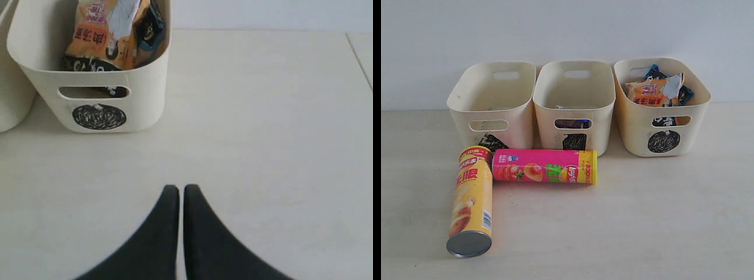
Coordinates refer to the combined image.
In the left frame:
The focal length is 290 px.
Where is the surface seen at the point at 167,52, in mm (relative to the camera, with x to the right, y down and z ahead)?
(-21, -82, 315)

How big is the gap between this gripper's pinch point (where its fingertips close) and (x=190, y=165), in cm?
28.4

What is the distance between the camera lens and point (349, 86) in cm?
49.6

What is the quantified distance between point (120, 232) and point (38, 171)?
0.469 ft

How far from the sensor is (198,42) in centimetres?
53.7

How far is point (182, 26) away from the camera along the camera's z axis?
0.550m

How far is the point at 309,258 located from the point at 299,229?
33mm

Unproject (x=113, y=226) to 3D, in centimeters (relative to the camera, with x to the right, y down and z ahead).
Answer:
(-8.9, 12.1, 35.5)

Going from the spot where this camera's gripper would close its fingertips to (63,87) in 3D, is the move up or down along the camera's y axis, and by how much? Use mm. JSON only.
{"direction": "up", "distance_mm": 81}

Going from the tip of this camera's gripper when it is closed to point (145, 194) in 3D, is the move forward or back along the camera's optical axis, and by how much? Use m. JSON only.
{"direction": "forward", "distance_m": 0.258}

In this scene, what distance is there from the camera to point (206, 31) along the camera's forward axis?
0.553 m

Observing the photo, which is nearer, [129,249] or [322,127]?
[129,249]

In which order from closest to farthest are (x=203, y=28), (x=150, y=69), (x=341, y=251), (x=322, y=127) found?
(x=150, y=69)
(x=341, y=251)
(x=322, y=127)
(x=203, y=28)

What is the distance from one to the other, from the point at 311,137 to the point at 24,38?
0.409 metres

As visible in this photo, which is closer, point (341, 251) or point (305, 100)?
point (341, 251)

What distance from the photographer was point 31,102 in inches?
17.09

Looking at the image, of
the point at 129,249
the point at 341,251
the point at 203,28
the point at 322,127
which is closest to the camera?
the point at 129,249

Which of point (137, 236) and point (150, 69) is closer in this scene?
point (137, 236)

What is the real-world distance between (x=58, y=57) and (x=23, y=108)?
9.1 centimetres

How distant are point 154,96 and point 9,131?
22.4cm

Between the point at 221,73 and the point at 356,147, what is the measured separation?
238 mm

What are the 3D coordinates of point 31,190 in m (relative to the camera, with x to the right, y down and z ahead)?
(-0.199, 0.081, 0.374)

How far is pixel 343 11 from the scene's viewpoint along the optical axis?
1.724ft

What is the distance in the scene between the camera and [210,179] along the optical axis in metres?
0.393

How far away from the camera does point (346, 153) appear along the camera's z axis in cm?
42.4

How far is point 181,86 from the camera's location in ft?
1.572

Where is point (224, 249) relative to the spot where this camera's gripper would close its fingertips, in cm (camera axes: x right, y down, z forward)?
(1.0, -0.2, -4.9)
